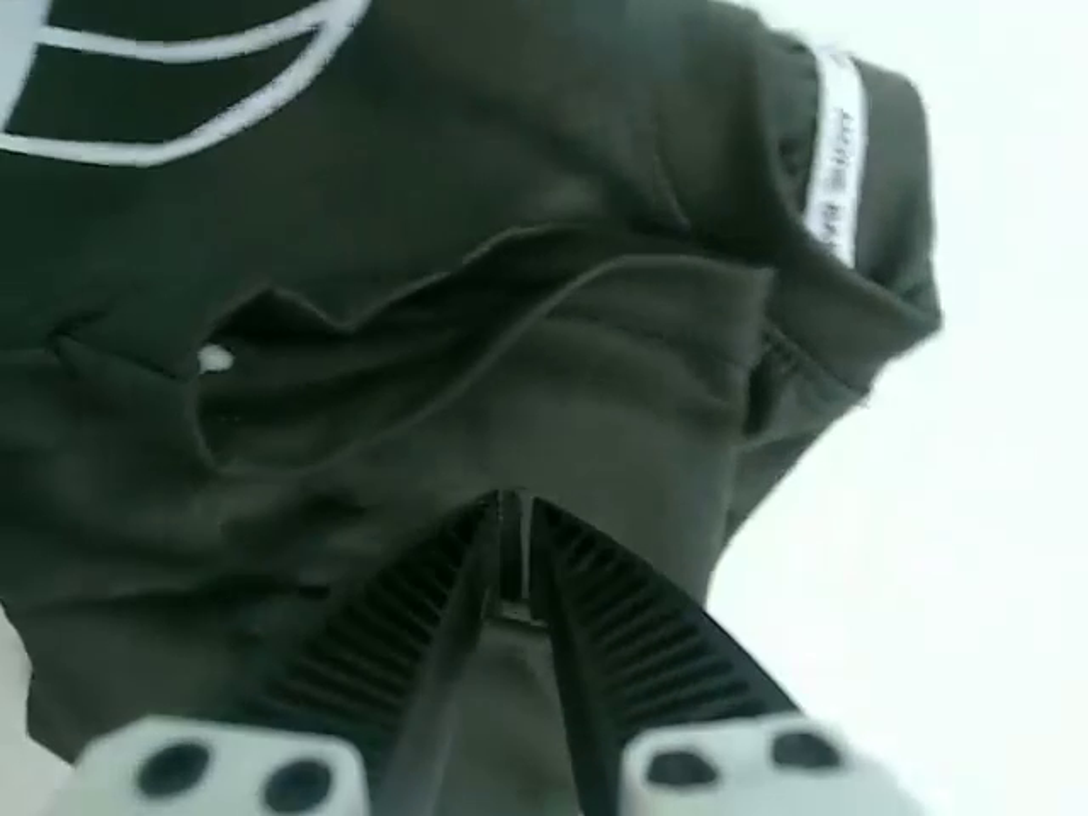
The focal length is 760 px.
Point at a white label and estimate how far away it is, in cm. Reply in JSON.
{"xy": [832, 153], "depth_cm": 13.1}
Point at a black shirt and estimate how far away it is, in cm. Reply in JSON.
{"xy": [425, 323], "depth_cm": 14.4}
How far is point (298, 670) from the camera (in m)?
0.088
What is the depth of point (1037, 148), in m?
0.158
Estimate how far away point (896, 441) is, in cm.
16.8
